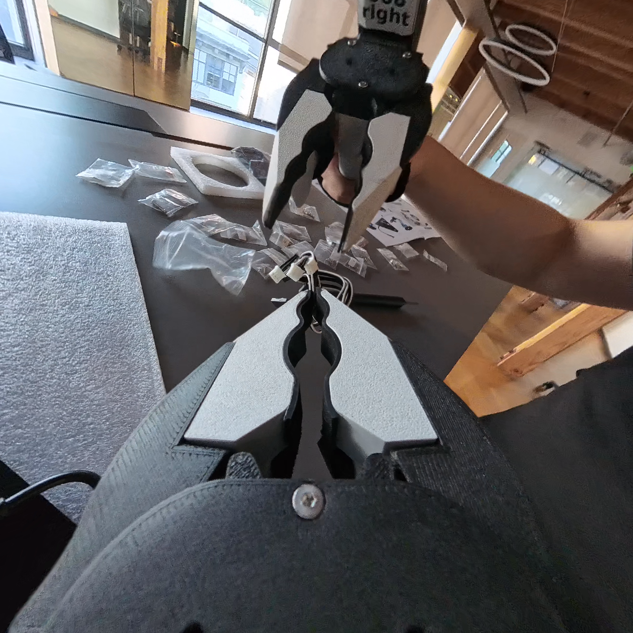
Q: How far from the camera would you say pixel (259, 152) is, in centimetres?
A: 52.9
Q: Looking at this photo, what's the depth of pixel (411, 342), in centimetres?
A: 34.4
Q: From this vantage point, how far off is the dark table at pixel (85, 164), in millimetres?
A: 316
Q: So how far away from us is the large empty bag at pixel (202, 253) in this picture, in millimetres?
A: 265
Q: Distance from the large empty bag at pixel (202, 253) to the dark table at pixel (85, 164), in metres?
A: 0.206
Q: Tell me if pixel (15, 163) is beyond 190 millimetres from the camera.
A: yes
